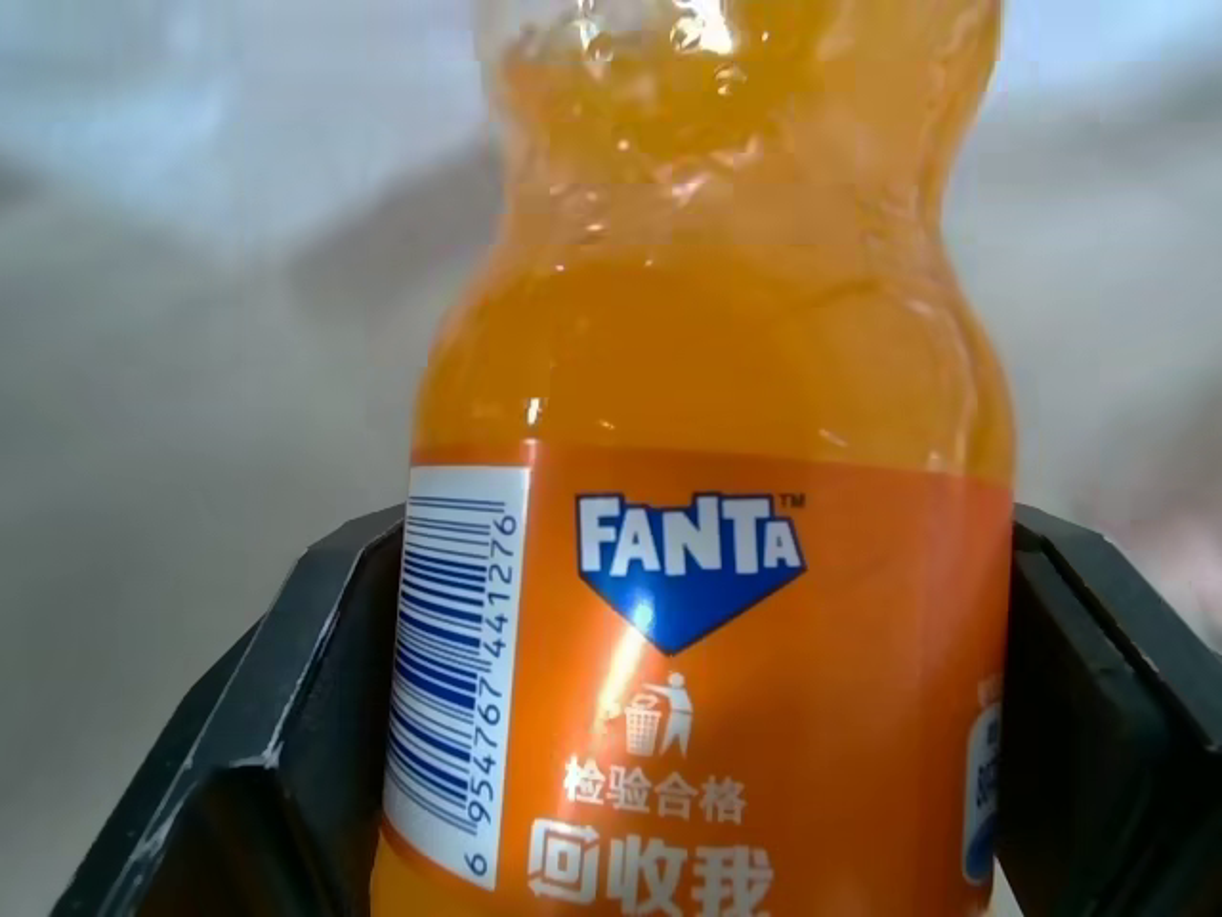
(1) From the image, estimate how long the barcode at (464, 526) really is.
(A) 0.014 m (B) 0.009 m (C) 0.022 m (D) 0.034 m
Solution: (D)
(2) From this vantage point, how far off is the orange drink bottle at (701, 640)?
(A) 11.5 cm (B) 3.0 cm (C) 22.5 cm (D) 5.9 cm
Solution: (D)
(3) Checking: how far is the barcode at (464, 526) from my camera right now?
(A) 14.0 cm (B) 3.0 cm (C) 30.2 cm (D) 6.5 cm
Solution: (D)
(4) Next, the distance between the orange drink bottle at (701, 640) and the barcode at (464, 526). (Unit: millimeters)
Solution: 22 mm.
